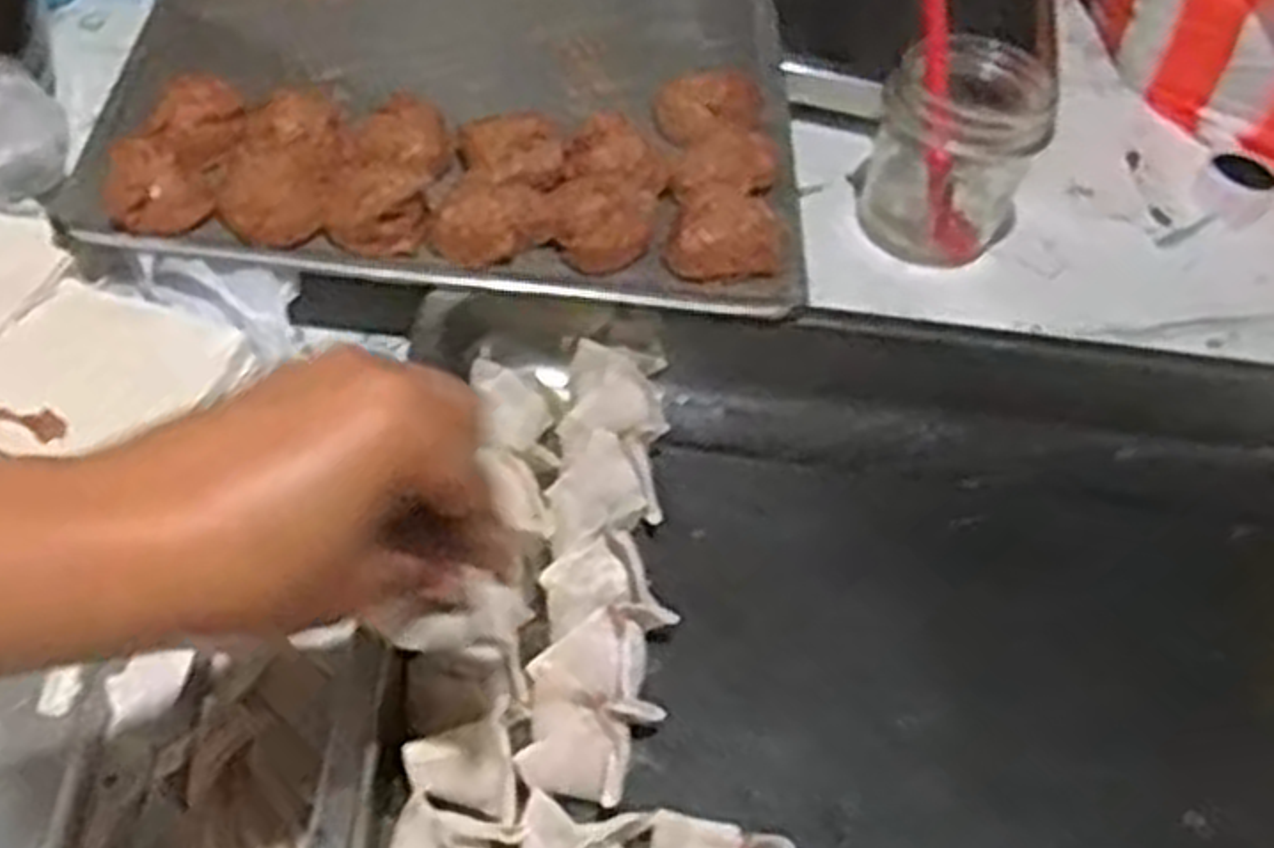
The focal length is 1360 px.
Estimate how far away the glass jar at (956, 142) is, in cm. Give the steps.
Opposite edges: (987, 37), (926, 266)
Physical size ≈ 11.9 cm
Apparent size = sqrt((987 - 926)^2 + (266 - 37)^2) = 237 px
Distance = focal length * physical size / apparent size = 1360 * 11.9 / 237 = 68.3 cm
